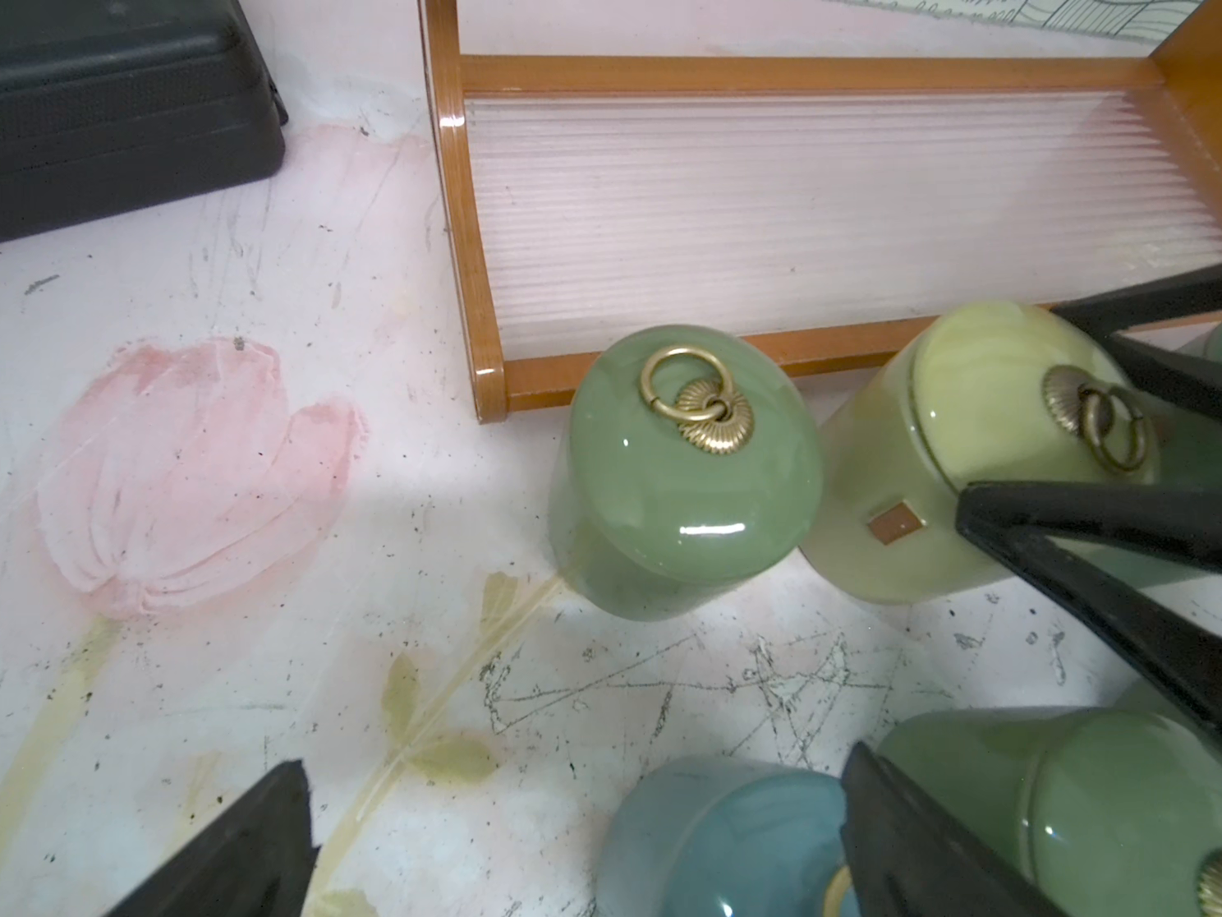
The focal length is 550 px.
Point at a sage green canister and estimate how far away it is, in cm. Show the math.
Location: (677, 515)
Edges: (563, 447), (815, 510)
Apparent size = sqrt((815 - 563)^2 + (510 - 447)^2) = 260 px
True size: about 7.1 cm
Distance = focal length * true size / apparent size = 550 * 7.1 / 260 = 15.0 cm
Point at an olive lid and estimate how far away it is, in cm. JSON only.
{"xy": [994, 433], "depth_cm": 15.3}
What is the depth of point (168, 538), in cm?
19.9
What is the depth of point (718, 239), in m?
0.28
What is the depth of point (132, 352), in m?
0.22
